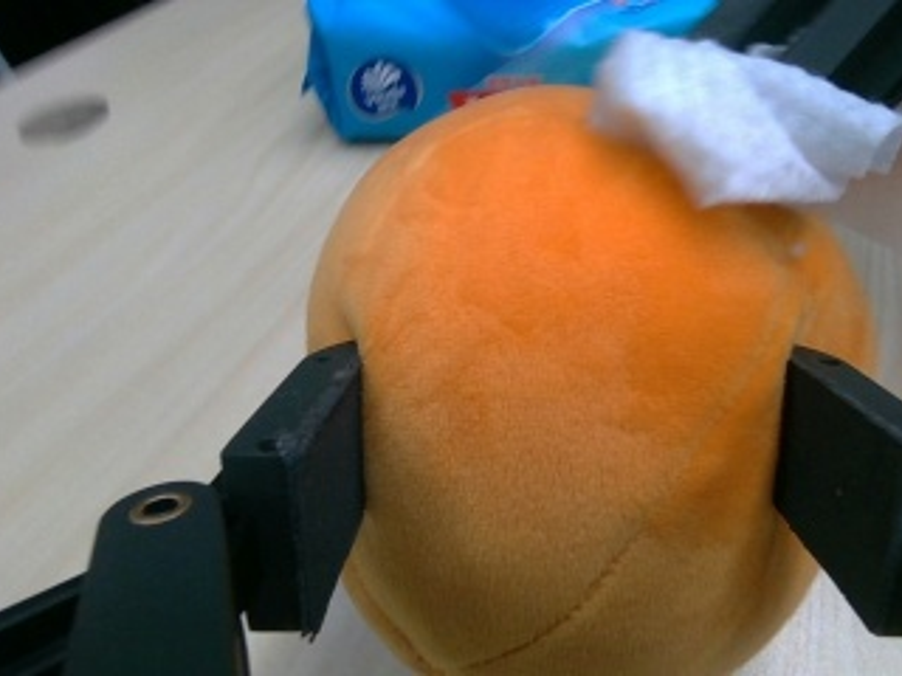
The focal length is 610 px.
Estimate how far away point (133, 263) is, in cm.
26.7
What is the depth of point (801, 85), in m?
0.084
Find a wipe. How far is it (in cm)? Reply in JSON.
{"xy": [768, 136], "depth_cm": 8.4}
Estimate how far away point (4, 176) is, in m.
0.321
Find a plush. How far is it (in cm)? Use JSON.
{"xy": [576, 316], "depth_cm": 7.8}
